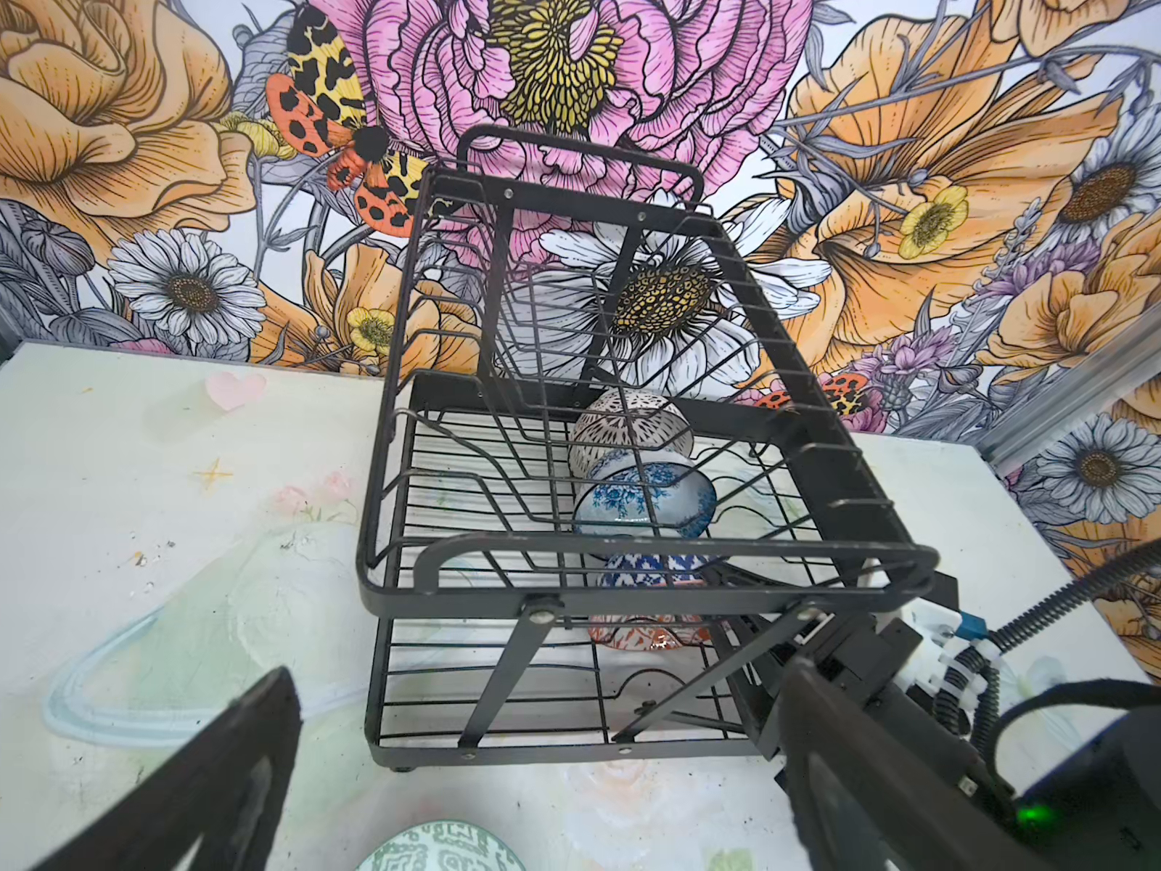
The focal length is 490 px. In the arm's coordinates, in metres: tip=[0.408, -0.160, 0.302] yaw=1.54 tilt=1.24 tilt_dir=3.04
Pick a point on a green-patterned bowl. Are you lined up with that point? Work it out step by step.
Green-patterned bowl: pixel (469, 842)
Spot straight below the gripper: (442, 845)
Gap right in the image ≈ 0.014 m
Gap up in the image ≈ 0.001 m
Image right, in the arm's axes = (cos(yaw), sin(yaw)) = (cos(1.54), sin(1.54)) = (0.031, 1.000)
Image up, in the arm's axes = (-sin(yaw), cos(yaw)) = (-1.000, 0.031)
Move = gap right * image right + gap up * image up = 0.014 * (0.031, 1.000) + 0.001 * (-1.000, 0.031) = (-0.001, 0.014) m
Goal = tip + move = (0.408, -0.160) + (-0.001, 0.014) = (0.407, -0.146) m
Length of the move = sqrt((-0.001)^2 + 0.014^2) = 0.014 m
Lined up (within 0.02 m)? 0.014 < 0.02, so yes
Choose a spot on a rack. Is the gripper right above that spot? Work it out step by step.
Rack: pixel (837, 554)
Spot straight below the gripper: (442, 845)
Gap right in the image ≈ 0.117 m
Gap up in the image ≈ 0.060 m
Image right, in the arm's axes = (cos(yaw), sin(yaw)) = (cos(1.54), sin(1.54)) = (0.031, 1.000)
Image up, in the arm's axes = (-sin(yaw), cos(yaw)) = (-1.000, 0.031)
Move = gap right * image right + gap up * image up = 0.117 * (0.031, 1.000) + 0.060 * (-1.000, 0.031) = (-0.056, 0.119) m
Goal = tip + move = (0.408, -0.160) + (-0.056, 0.119) = (0.352, -0.041) m
Length of the move = sqrt((-0.056)^2 + 0.119^2) = 0.132 m
Lined up (within 0.02 m)? 0.132 >= 0.02, so no
